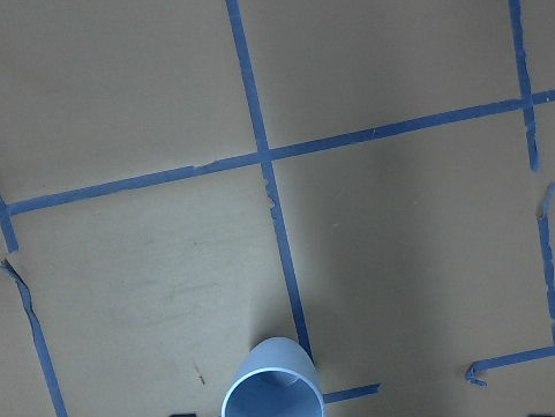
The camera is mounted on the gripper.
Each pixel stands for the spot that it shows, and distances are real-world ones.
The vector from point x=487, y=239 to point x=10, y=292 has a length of 440 mm.
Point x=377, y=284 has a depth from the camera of 491 mm.
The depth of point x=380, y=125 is 475 mm.
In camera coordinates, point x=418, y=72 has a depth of 469 mm.
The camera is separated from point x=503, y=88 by 468 mm.
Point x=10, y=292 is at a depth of 503 mm.
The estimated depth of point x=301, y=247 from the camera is 490 mm.
